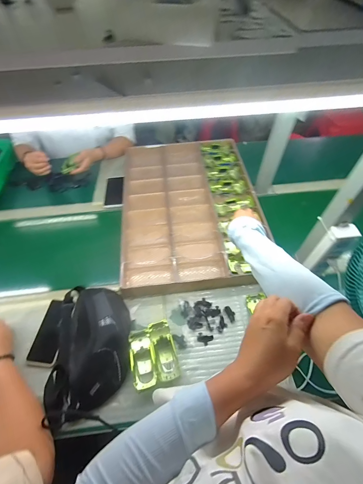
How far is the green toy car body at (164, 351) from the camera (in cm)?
59.7
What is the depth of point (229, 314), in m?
0.662
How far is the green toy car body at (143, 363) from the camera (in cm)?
59.0
